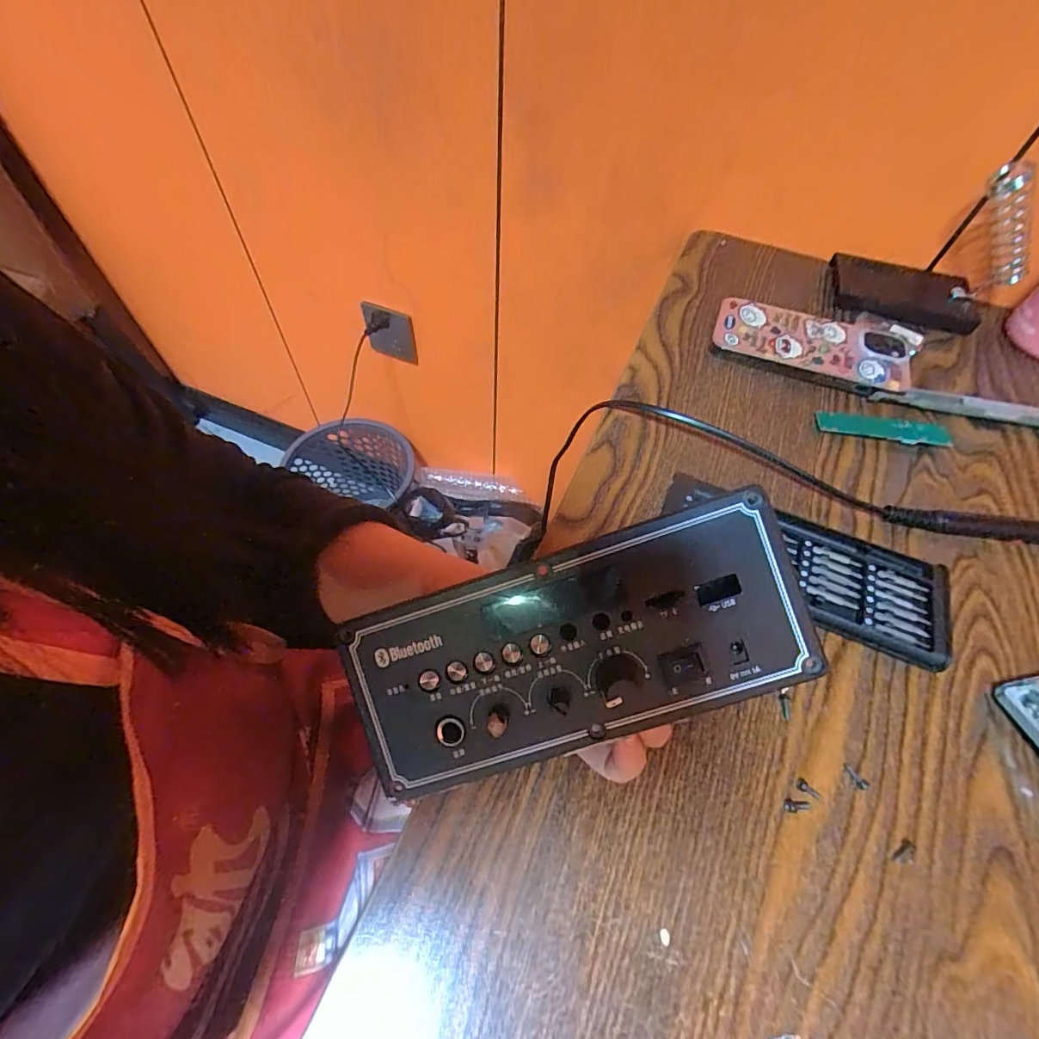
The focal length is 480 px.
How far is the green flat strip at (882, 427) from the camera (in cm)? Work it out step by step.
Edges: (815, 422), (951, 437)
Real size ≈ 9.6 cm
Size in pixels = √((951 - 815)² + (437 - 422)²) = 137 px
Depth = focal length × real size / size in pixels = 480 × 9.6 / 137 = 33.6 cm
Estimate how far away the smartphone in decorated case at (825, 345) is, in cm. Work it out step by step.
Edges: (713, 326), (911, 364)
Real size ≈ 15.8 cm
Size in pixels = √((911 - 713)² + (364 - 326)²) = 202 px
Depth = focal length × real size / size in pixels = 480 × 15.8 / 202 = 37.5 cm
